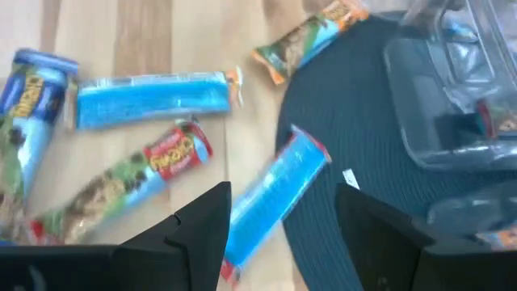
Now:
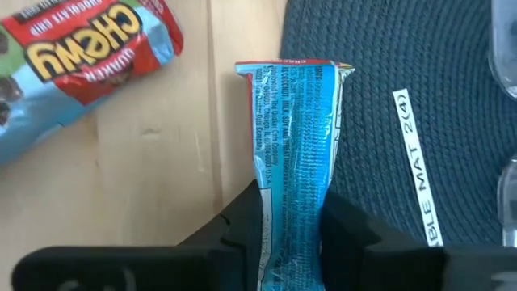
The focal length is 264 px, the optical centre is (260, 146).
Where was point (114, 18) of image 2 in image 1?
[183, 143]
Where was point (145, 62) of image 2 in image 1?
[195, 161]
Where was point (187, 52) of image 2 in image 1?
[215, 154]
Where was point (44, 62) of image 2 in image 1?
[155, 163]
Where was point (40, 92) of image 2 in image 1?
[152, 176]
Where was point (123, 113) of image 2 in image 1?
[182, 185]
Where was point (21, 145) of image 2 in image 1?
[139, 201]
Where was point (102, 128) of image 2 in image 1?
[172, 193]
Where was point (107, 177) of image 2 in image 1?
hidden
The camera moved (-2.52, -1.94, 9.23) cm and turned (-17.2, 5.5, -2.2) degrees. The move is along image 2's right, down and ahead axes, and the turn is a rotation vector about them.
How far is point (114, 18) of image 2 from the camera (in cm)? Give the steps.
Same point in image 1: (183, 143)
Lens distortion: small
With the camera's turn undone = (183, 143) rotated by (17.2, -5.5, 2.2) degrees = (151, 56)
Parallax in y = 56 - 18 = 38 px
Pixels from centre = 56 - 146 = -90 px
Depth = (focal length * move down - pixels from centre * move ahead) / parallax = (264 * (-1.94) - (-90) * 9.23) / 38 = (-512.16 - (-830.7)) / 38 = 318.54 / 38 = 8.4 cm
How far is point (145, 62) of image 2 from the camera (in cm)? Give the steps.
Same point in image 1: (195, 161)
Lens distortion: small
With the camera's turn undone = (195, 161) rotated by (17.2, -5.5, 2.2) degrees = (166, 76)
Parallax in x = 166 - 145 = 21 px
Pixels from centre = 166 - 260 = -94 px
Depth = (focal length * move right - pixels from centre * move ahead) / parallax = (264 * (-2.52) - (-94) * 9.23) / 21 = (-665.28 - (-867.62)) / 21 = 202.34 / 21 = 9.6 cm
